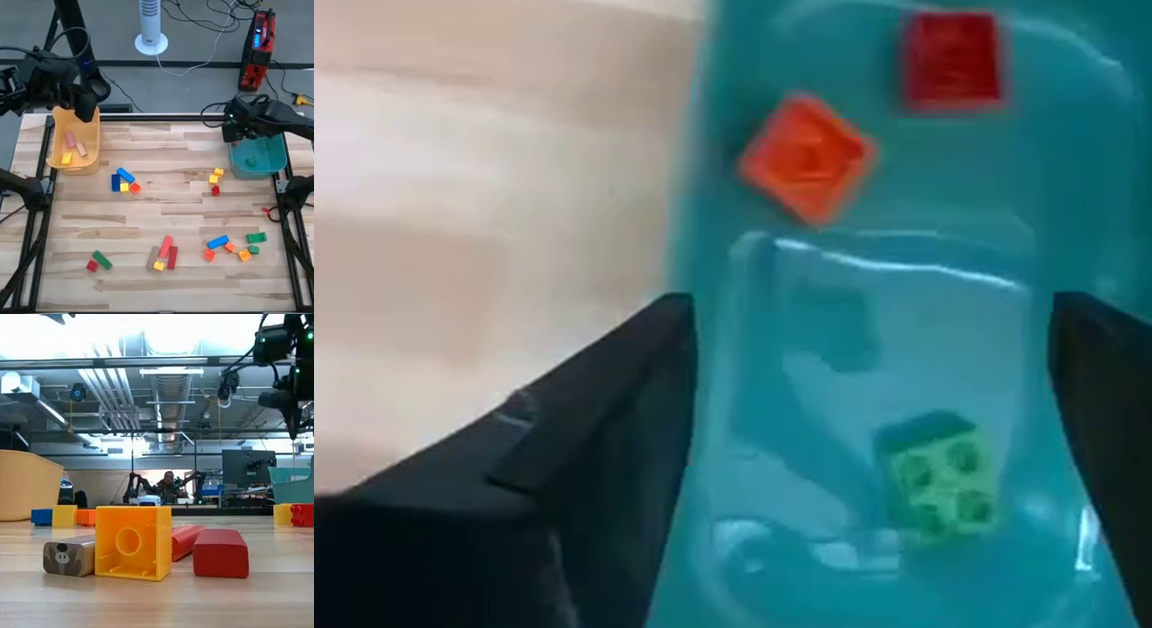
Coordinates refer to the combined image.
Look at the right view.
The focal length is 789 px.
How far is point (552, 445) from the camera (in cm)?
6.5
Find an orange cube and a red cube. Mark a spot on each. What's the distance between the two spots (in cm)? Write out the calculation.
Orange cube: at (808, 153), depth ≈ 26.8 cm
Red cube: at (950, 58), depth ≈ 27.2 cm
Gap in the image plane ≈ 5.9 cm
Depth gap = 27.2 − 26.8 = 0.4 cm
Total distance = √(gap in the image plane² + depth gap²) = √(5.9² + 0.4²) = 5.9 cm
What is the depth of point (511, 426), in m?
0.07
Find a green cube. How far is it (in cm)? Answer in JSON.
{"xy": [930, 472], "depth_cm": 27.3}
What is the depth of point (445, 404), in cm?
26.1
